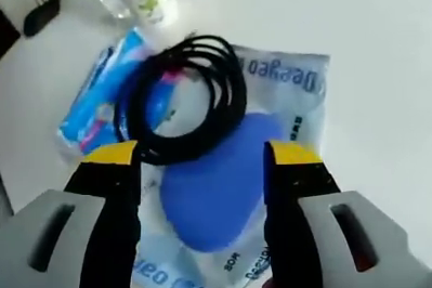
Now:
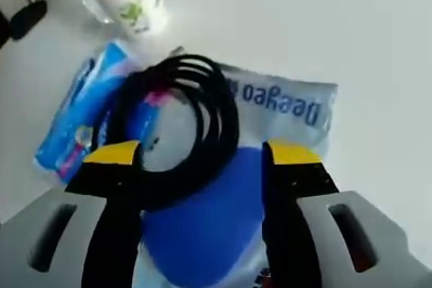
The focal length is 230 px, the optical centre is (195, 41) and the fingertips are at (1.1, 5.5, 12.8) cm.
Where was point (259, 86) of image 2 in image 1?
[262, 60]
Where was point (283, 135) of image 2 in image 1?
[284, 103]
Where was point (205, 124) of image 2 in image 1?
[217, 96]
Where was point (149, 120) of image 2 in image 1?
[165, 96]
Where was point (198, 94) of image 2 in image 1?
[210, 71]
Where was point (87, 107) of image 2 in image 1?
[107, 87]
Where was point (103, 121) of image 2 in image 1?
[123, 99]
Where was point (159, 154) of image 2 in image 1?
[176, 122]
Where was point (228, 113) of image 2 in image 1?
[237, 85]
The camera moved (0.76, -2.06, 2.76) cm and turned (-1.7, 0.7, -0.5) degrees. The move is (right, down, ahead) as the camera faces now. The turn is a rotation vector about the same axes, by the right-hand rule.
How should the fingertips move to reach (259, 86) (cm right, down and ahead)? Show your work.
Same point in image 1: (262, 60)
Lens distortion: small
Corrected for the turn = (262, 60) rotated by (1.7, -0.7, 0.5) degrees = (259, 54)
Disparity in y = 54 - 86 = -32 px
Pixels from centre = 54 - 41 = 13 px
Depth = (focal length * move down - pixels from centre * move ahead) / disparity = (230 * (-2.06) - 13 * 2.76) / (-32) = (-473.8 - 35.88) / (-32) = -509.68 / (-32) = 15.9 cm
Right of the camera ≈ 4.6 cm
Down from the camera ≈ 3.2 cm
Offset = (right, down, depth) - fingertips = (4.6, 3.2, 15.9) - (1.1, 5.5, 12.8) = (3.5, -2.3, 3.1) cm
Would closing now pinch that exact spot? no
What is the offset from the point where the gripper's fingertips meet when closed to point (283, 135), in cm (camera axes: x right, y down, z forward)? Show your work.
Same point in image 1: (284, 103)
Lens distortion: too large to triangulate
Depth ≈ 13.3 cm
Right of the camera ≈ 5.7 cm
Down from the camera ≈ 6.2 cm
Offset = (right, down, depth) - fingertips = (5.7, 6.2, 13.3) - (1.1, 5.5, 12.8) = (4.6, 0.7, 0.5) cm
Would closing now pinch that exact spot? maybe
